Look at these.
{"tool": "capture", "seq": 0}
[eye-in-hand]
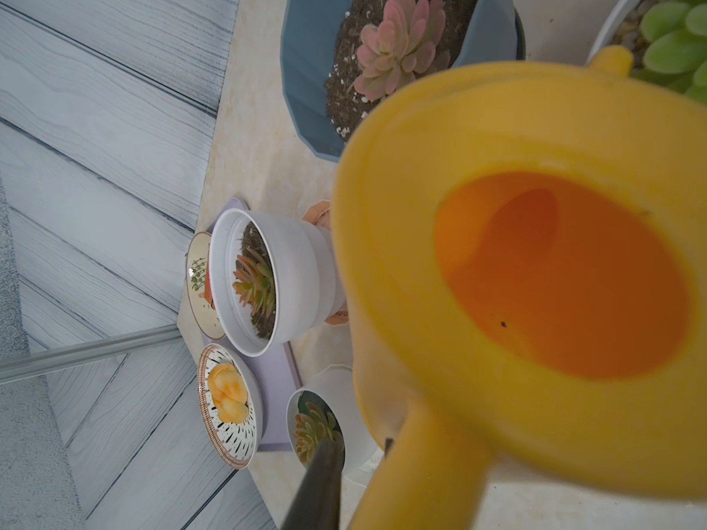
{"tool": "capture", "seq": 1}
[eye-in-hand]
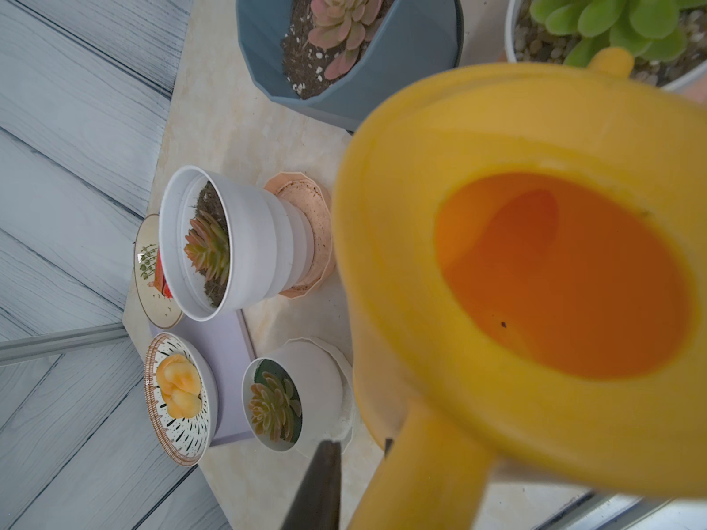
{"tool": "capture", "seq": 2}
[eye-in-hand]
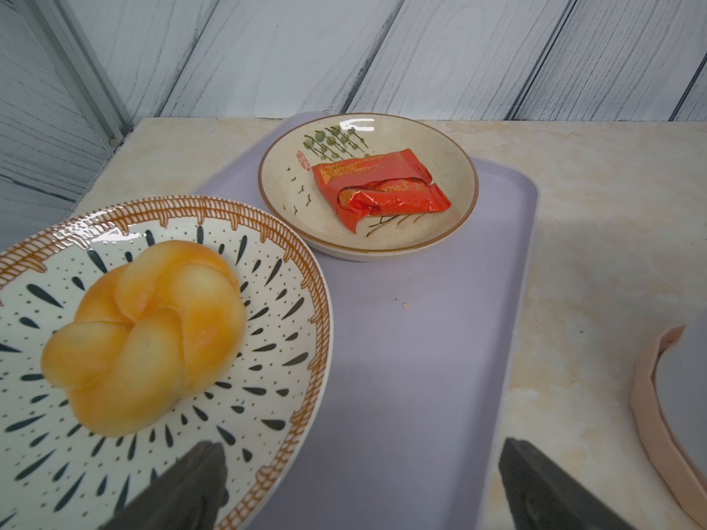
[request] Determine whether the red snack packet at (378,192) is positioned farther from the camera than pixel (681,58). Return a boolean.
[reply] false
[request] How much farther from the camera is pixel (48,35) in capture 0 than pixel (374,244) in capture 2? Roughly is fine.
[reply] 15 centimeters
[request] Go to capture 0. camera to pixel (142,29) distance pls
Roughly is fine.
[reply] about 42 centimeters
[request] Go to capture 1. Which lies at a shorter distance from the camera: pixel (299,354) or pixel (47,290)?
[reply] pixel (299,354)
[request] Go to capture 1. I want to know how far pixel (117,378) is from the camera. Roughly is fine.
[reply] about 61 centimeters
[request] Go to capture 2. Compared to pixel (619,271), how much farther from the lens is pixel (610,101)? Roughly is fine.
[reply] about 15 centimeters
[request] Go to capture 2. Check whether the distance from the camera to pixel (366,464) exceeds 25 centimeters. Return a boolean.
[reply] false
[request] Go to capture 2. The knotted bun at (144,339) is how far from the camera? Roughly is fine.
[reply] about 14 centimeters
